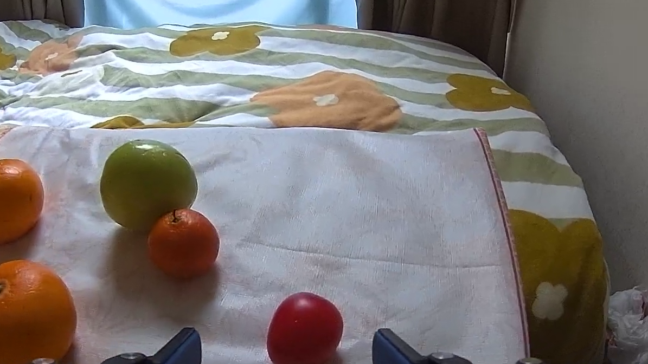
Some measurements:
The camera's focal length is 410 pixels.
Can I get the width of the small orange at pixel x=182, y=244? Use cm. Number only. 3.7
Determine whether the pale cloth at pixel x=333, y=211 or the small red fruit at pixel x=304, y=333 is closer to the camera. small red fruit
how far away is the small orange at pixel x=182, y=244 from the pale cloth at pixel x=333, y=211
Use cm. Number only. 9.4
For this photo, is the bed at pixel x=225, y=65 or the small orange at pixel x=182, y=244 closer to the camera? small orange
